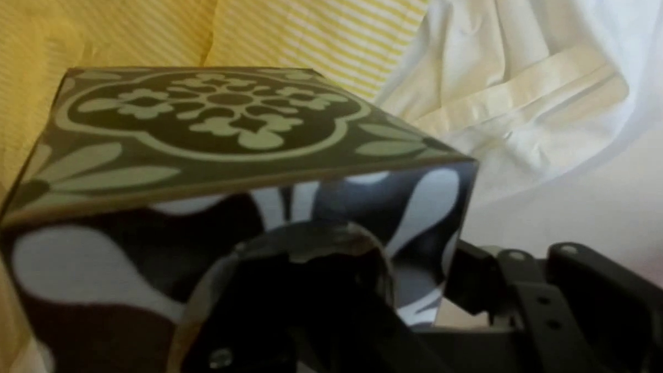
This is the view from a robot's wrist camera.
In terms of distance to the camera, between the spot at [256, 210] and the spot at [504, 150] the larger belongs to the spot at [504, 150].
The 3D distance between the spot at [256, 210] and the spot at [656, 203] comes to 33 centimeters.
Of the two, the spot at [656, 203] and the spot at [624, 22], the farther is the spot at [656, 203].
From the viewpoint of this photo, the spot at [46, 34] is 40 centimeters away.
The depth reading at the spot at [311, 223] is 9 centimeters.
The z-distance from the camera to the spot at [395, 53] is 29 centimeters.
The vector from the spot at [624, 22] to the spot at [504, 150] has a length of 10 centimeters.
